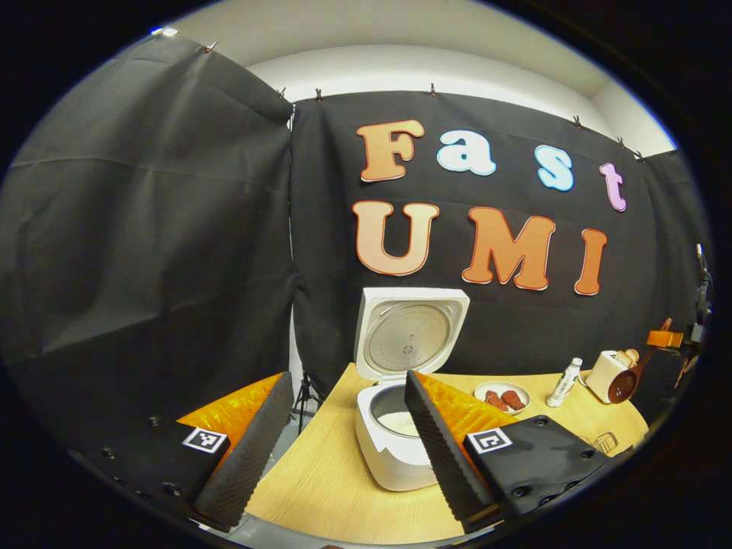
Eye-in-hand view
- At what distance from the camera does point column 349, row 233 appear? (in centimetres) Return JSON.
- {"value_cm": 93.6}
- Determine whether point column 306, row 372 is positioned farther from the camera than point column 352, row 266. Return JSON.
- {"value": true}
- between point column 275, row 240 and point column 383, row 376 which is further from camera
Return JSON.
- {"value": "point column 275, row 240"}
